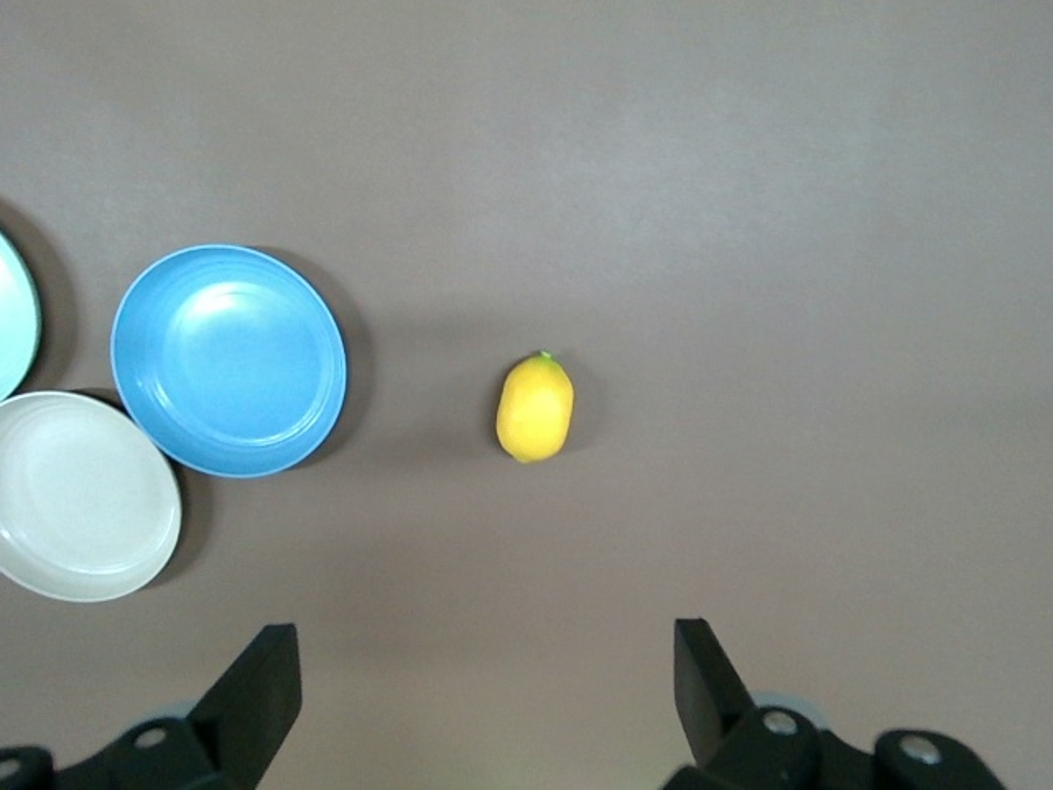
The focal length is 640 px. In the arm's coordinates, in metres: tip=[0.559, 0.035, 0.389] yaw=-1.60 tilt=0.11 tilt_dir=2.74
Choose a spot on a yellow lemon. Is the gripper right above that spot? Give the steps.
Yellow lemon: at (535, 407)
Where the gripper would land: (529, 382)
Error right in the image ~ 0.005 m
Error up in the image ~ -0.017 m
Image right, in the arm's axes = (cos(yaw), sin(yaw)) = (cos(-1.60), sin(-1.60)) = (-0.029, -1.000)
Image up, in the arm's axes = (-sin(yaw), cos(yaw)) = (1.000, -0.029)
Move = error right * image right + error up * image up = 0.005 * (-0.029, -1.000) + (-0.017) * (1.000, -0.029) = (-0.017, -0.005) m
New position = tip + move = (0.559, 0.035) + (-0.017, -0.005) = (0.542, 0.030) m
Distance to move = sqrt((-0.017)**2 + (-0.005)**2) = 0.018 m
Lined up (within 0.02 m)? 0.018 < 0.02, so yes
